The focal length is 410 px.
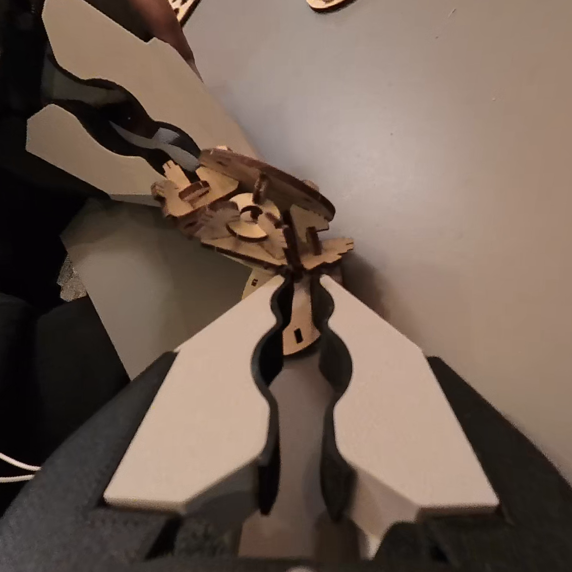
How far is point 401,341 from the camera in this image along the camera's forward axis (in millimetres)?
97

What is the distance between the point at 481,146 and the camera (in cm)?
15.1

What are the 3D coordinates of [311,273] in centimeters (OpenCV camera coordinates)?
(1.0, -0.3, 14.1)

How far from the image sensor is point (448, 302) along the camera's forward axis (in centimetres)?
13.7

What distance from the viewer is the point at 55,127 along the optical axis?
0.175 meters

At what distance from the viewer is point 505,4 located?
0.547 ft

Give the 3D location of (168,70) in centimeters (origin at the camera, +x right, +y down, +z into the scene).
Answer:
(-4.2, -7.8, 15.7)

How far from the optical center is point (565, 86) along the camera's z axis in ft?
0.459

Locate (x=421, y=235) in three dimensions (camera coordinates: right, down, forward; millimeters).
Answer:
(52, -18, 153)

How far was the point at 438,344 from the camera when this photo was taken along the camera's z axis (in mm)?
134

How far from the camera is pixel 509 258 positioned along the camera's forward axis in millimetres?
131

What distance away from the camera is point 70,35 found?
0.161 metres

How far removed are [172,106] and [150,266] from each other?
0.392 ft

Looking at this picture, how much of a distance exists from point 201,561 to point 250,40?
0.295 metres

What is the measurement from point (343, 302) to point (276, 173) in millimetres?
47
